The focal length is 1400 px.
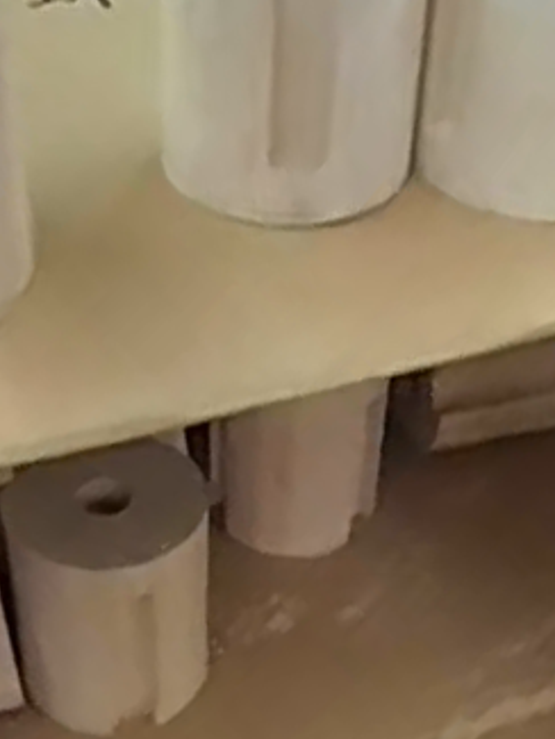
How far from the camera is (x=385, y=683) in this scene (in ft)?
1.933

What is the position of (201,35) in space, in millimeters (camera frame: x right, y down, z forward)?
(-22, -97, 409)

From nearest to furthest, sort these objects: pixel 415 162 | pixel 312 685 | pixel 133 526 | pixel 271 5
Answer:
pixel 271 5 < pixel 415 162 < pixel 133 526 < pixel 312 685

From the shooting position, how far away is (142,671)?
0.551 m

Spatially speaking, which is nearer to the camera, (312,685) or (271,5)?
(271,5)

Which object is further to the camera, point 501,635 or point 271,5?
point 501,635

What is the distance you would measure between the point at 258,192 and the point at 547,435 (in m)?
0.307

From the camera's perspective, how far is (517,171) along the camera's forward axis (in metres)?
0.446

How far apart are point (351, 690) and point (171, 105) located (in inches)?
10.61

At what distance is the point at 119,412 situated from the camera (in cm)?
36.6

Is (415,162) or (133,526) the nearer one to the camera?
(415,162)

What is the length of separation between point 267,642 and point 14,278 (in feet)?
0.909

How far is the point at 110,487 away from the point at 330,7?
22.3cm

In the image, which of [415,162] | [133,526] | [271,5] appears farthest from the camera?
[133,526]

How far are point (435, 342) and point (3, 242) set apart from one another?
0.124 meters

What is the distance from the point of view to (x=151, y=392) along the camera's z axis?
1.215 feet

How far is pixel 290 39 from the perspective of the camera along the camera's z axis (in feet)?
1.304

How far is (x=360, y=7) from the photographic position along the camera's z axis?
0.396 metres

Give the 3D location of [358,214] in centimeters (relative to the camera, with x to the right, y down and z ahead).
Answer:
(2.4, -4.8, 44.1)

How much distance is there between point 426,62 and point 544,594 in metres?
0.292

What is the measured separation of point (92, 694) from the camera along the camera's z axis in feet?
1.817

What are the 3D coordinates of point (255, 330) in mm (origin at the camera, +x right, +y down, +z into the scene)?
(-6, -11, 396)

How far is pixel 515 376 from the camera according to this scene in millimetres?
671
